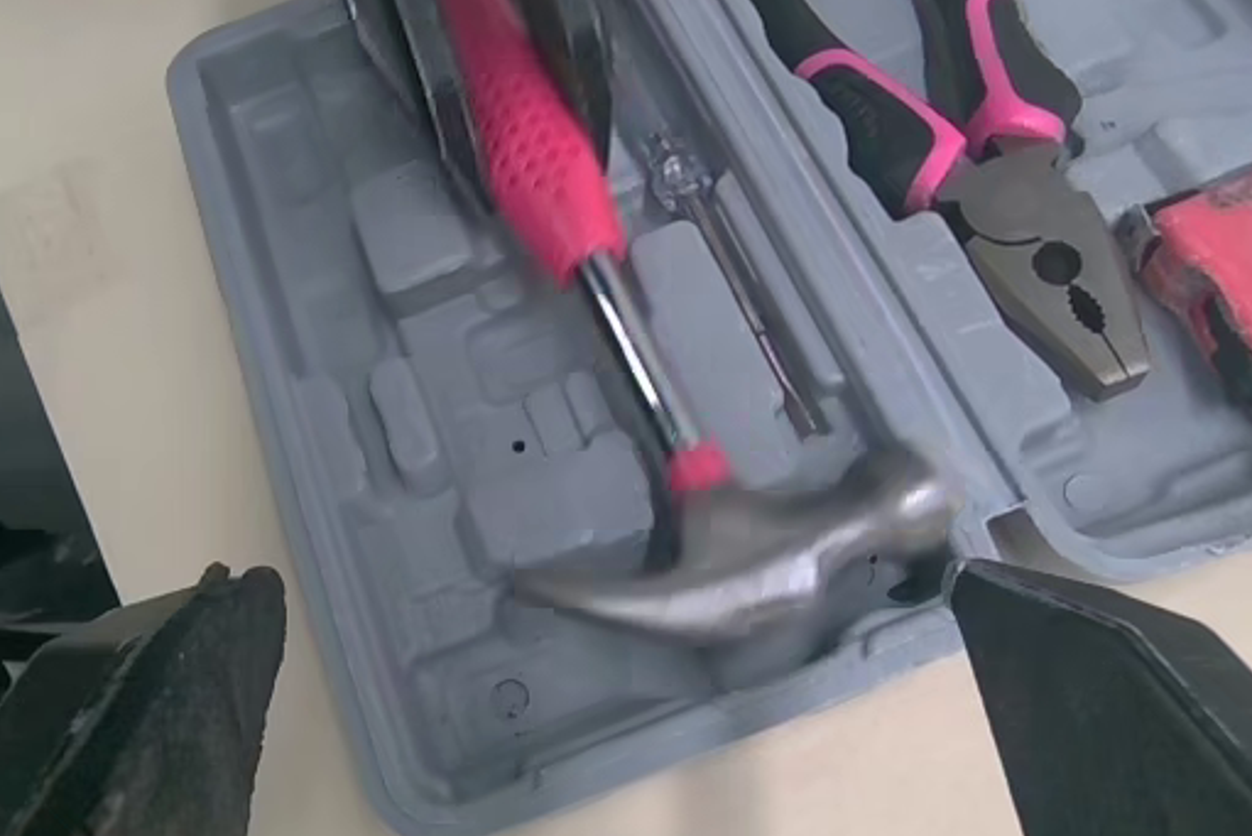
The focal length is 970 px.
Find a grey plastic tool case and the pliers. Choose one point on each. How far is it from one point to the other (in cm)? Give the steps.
Grey plastic tool case: pixel (442, 410), depth ≈ 20.4 cm
Pliers: pixel (981, 165), depth ≈ 19.9 cm
Gap across the image ≈ 12.4 cm
Depth gap = 20.4 − 19.9 = 0.5 cm
Straight-line distance = √(gap across the image² + depth gap²) = √(12.4² + 0.5²) = 12.4 cm
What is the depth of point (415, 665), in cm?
18.6
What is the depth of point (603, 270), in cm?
18.7
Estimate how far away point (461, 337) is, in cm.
20.9
